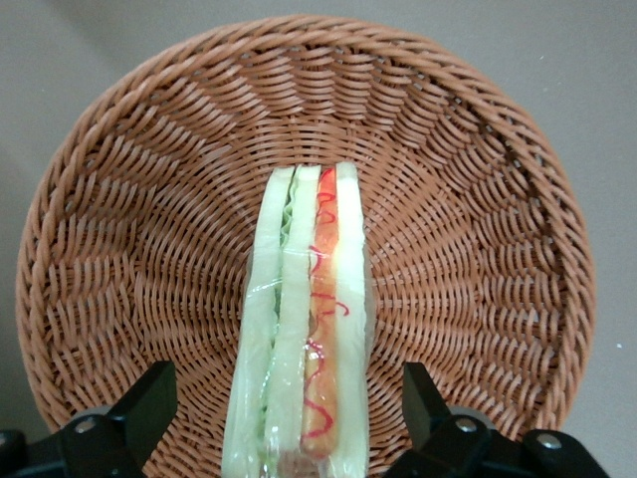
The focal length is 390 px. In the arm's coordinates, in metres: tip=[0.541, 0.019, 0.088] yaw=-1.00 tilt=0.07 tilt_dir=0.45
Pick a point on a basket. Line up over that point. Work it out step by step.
Basket: at (149, 228)
Going straight down, the gripper lands at: (292, 367)
Error right in the image ≈ -0.091 m
Error up in the image ≈ 0.056 m
Image right, in the arm's axes = (cos(yaw), sin(yaw)) = (cos(-1.00), sin(-1.00)) = (0.540, -0.841)
Image up, in the arm's axes = (-sin(yaw), cos(yaw)) = (0.841, 0.540)
Move = error right · image right + error up · image up = -0.091 · (0.540, -0.841) + 0.056 · (0.841, 0.540) = (-0.002, 0.107) m
Goal = tip + move = (0.541, 0.019) + (-0.002, 0.107) = (0.539, 0.126) m
Length of the move = √((-0.002)² + 0.107²) = 0.107 m
Lined up before moving (within 0.02 m)? 0.107 ≥ 0.02, so no
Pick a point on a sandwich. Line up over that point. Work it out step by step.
Sandwich: at (305, 330)
Going straight down, the gripper lands at: (292, 367)
Error right in the image ≈ 0.005 m
Error up in the image ≈ 0.019 m
Image right, in the arm's axes = (cos(yaw), sin(yaw)) = (cos(-1.00), sin(-1.00)) = (0.540, -0.841)
Image up, in the arm's axes = (-sin(yaw), cos(yaw)) = (0.841, 0.540)
Move = error right · image right + error up · image up = 0.005 · (0.540, -0.841) + 0.019 · (0.841, 0.540) = (0.019, 0.006) m
Goal = tip + move = (0.541, 0.019) + (0.019, 0.006) = (0.560, 0.025) m
Length of the move = √(0.019² + 0.006²) = 0.01992 m
Lined up before moving (within 0.02 m)? 0.01992 < 0.02, so yes
